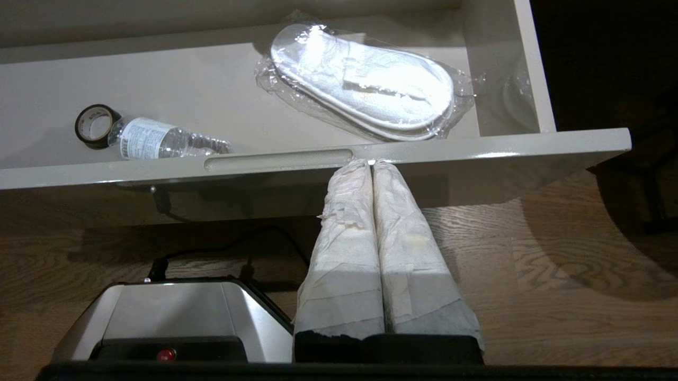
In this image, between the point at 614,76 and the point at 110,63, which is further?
the point at 614,76

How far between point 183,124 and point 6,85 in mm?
304

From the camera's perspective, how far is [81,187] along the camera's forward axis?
0.292 metres

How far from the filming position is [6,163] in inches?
20.22

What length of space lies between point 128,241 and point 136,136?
0.550m

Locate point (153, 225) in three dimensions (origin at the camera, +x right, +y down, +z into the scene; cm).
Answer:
(-49.0, 8.3, 88.0)

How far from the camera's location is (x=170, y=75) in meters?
0.537

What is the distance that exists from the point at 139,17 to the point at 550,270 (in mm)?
969

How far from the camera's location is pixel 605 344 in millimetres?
791

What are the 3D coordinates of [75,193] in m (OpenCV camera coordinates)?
(-0.243, -0.001, 0.308)

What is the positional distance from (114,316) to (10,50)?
477 millimetres

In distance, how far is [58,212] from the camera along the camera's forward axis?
0.374 meters

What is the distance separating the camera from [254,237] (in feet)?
2.817

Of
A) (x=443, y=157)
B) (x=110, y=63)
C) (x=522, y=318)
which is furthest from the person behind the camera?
(x=522, y=318)

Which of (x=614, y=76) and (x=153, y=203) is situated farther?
(x=614, y=76)

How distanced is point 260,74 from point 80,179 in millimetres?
314

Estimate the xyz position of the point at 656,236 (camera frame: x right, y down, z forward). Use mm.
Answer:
(773, 105, 837)

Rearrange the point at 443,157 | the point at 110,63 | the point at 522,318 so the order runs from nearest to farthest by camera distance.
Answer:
1. the point at 443,157
2. the point at 110,63
3. the point at 522,318

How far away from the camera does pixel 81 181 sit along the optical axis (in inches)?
11.23

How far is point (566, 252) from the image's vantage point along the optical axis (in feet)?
2.686

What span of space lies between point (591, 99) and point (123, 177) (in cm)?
105.0

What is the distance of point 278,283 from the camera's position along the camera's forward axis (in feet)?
2.733
